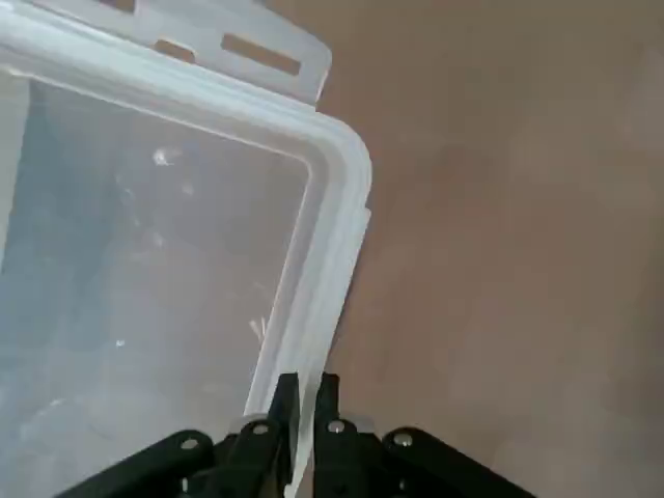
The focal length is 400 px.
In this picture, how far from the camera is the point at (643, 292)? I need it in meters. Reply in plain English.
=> From where the picture was taken, the point at (643, 292) is about 0.297 m away.
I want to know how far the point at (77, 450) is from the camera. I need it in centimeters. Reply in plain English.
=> In this image, the depth of the point at (77, 450) is roughly 22.4 cm.
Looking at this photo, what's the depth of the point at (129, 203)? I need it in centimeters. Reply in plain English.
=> The z-distance from the camera to the point at (129, 203) is 20.3 cm.
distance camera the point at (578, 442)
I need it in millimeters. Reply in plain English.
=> The estimated depth of the point at (578, 442) from the camera is 318 mm.
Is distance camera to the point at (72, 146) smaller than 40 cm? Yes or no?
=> yes
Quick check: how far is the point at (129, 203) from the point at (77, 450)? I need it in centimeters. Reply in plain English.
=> distance from the point at (129, 203) to the point at (77, 450) is roughly 14.4 cm
